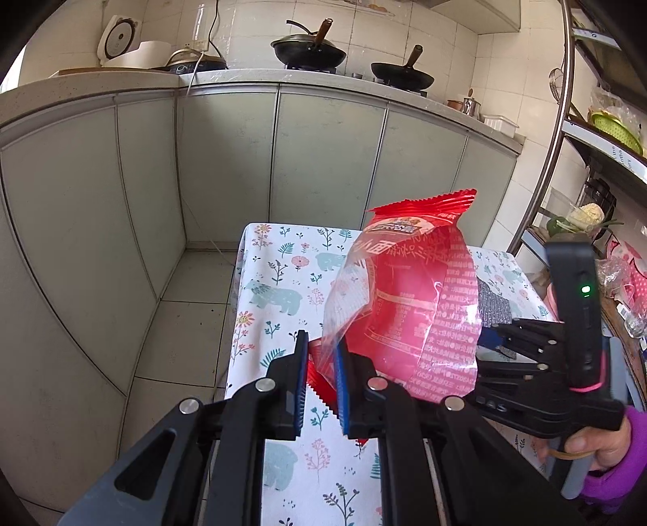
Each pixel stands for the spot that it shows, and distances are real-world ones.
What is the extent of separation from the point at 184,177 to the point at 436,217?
3.211 ft

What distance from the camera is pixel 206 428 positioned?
0.06m

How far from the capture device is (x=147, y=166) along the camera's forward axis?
1.837ft

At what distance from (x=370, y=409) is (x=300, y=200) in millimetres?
956

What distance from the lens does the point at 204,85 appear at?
0.60m

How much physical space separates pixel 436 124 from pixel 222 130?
0.82 metres

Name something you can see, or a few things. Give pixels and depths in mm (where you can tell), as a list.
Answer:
- red plastic snack wrapper (421,300): 121 mm
- metal shelf rack (566,121)

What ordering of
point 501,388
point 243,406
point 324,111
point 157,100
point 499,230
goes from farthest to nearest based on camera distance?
1. point 499,230
2. point 324,111
3. point 157,100
4. point 501,388
5. point 243,406

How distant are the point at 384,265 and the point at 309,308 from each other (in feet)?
0.48

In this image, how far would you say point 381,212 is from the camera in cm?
12.1

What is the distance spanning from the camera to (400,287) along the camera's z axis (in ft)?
0.41

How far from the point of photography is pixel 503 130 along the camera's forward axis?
2.540 ft

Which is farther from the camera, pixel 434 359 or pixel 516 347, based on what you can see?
pixel 516 347

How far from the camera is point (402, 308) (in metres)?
0.12

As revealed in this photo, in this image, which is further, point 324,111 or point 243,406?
point 324,111

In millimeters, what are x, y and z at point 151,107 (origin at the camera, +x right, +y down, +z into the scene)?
(-499, -493, 481)

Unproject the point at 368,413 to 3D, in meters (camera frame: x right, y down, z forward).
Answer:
(0.015, 0.043, 0.069)

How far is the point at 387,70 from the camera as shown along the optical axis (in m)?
0.81
